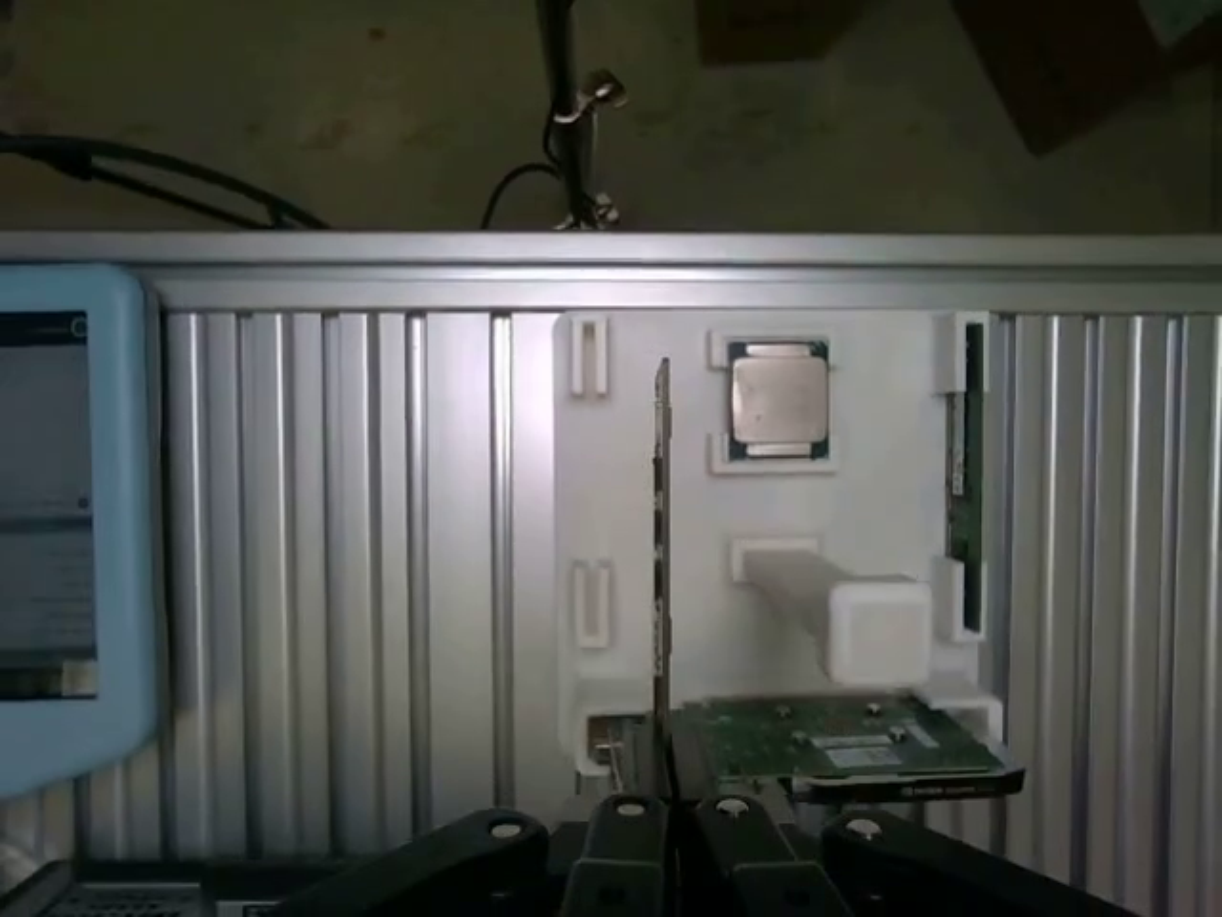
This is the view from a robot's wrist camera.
Of the green card at (841, 751) and the white holder tray at (884, 505), the one sitting further away is the white holder tray.
The true width of the loose processor chip at (778, 404) is 4.3 cm.
The camera sees the loose processor chip at (778, 404) at a depth of 32.4 cm.
